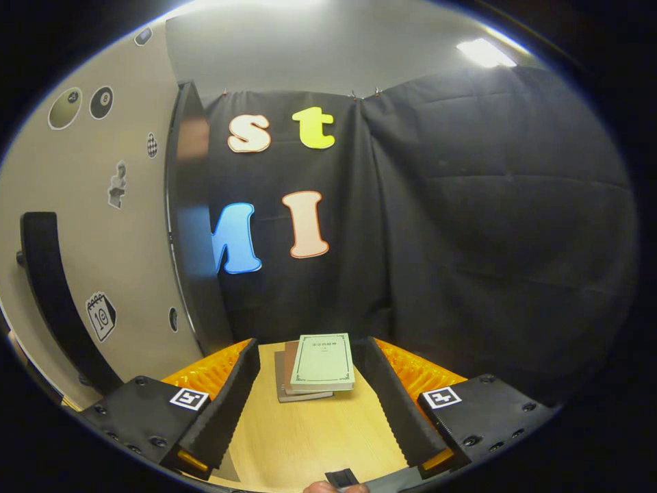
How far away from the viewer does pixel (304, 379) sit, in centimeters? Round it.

46 centimeters

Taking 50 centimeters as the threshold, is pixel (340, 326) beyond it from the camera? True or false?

true

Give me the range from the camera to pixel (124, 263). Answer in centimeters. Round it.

15 centimeters

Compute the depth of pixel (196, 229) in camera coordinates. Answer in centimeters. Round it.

43 centimeters

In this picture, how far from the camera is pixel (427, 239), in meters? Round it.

0.77 meters

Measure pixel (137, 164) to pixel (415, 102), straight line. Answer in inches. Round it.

38 inches

